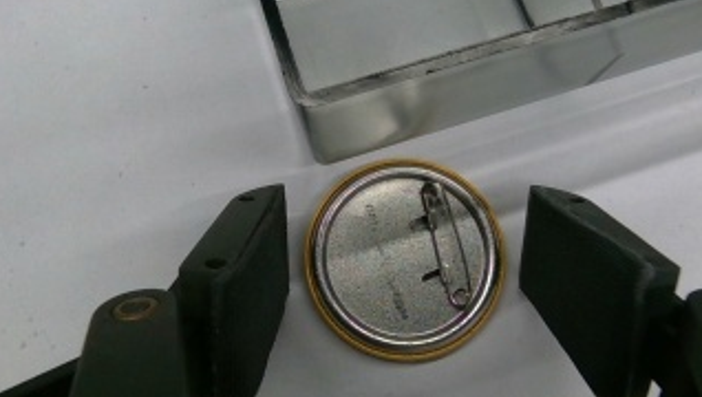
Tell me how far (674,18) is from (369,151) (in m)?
0.059

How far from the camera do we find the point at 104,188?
0.114m

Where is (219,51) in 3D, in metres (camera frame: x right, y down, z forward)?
(-0.032, -0.036, 0.121)

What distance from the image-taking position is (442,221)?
0.108 meters

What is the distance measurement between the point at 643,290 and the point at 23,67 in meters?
0.140

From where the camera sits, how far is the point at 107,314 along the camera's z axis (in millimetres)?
61

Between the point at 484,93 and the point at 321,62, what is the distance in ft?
0.152

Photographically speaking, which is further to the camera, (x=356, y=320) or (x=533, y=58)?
(x=356, y=320)

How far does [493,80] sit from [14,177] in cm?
10.9

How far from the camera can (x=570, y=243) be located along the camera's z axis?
0.259ft

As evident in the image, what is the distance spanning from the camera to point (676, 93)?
117 mm

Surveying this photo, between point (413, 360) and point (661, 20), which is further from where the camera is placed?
point (413, 360)

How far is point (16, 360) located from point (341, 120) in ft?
0.296

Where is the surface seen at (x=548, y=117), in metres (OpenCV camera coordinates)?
(0.049, -0.020, 0.116)

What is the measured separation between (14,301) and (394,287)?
0.084 metres

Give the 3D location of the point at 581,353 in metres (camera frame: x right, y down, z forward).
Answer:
(0.039, 0.026, 0.078)

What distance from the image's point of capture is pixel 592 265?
0.074 m

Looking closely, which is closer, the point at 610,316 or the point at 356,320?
the point at 610,316

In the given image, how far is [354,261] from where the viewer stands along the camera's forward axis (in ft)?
0.349

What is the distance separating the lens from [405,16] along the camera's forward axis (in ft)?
0.397

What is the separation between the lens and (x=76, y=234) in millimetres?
112
